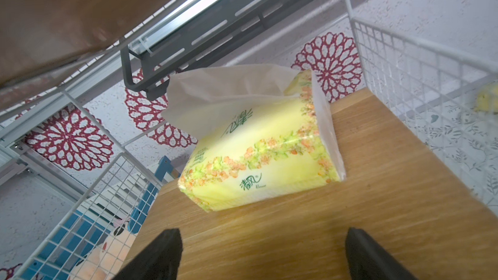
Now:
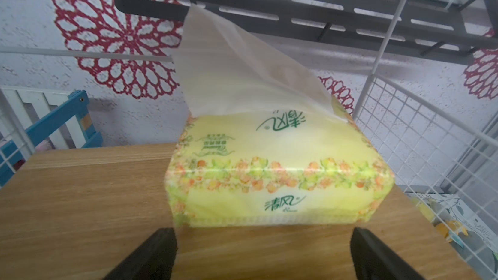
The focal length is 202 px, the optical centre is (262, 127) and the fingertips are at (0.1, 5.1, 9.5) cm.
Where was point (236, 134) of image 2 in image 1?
[210, 145]
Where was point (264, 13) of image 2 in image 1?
[222, 39]
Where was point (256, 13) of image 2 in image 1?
[218, 44]
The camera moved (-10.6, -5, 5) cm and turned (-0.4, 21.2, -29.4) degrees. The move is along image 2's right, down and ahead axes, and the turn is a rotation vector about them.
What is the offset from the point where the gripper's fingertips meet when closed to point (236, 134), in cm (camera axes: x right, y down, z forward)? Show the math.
In image 1: (210, 145)
Lens distortion: small
Corrected for the turn = (210, 145) rotated by (0.4, -21.2, 29.4) degrees = (118, 92)
Parallax in x = 118 − 236 = -118 px
Pixels from centre = 118 − 262 = -144 px
Depth = (focal length × move right − pixels from centre × move ahead) ÷ parallax = (202 × (-10.6) − (-144) × 5) ÷ (-118) = (-2141.2 − (-720)) ÷ (-118) = -1421.2 ÷ (-118) = 12.0 cm
Right of the camera = (x − centre x) × depth ÷ focal length = (236 − 262) × 12.0 ÷ 202 = -1.5 cm
Down from the camera = (y − centre y) × depth ÷ focal length = (134 − 127) × 12.0 ÷ 202 = 0.4 cm
From the fingertips = (right, down, depth) − fingertips = (-1.5, 0.4, 12.0) − (0.1, 5.1, 9.5) = (-1.6, -4.7, 2.5) cm
If I closed now, would that point be between the fingertips? no
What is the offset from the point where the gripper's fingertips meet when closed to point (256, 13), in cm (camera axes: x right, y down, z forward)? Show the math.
In image 1: (218, 44)
Lens distortion: small
Corrected for the turn = (218, 44) rotated by (0.4, -21.2, 29.4) degrees = (189, 0)
Parallax in x = 189 − 256 = -67 px
Pixels from centre = 189 − 262 = -73 px
Depth = (focal length × move right − pixels from centre × move ahead) ÷ parallax = (202 × (-10.6) − (-73) × 5) ÷ (-67) = (-2141.2 − (-365)) ÷ (-67) = -1776.2 ÷ (-67) = 26.5 cm
Right of the camera ≈ -0.8 cm
Down from the camera ≈ -13.9 cm
From the fingertips = (right, down, depth) − fingertips = (-0.8, -13.9, 26.5) − (0.1, 5.1, 9.5) = (-0.9, -19.0, 17.0) cm
If I closed now, would that point be between the fingertips? no
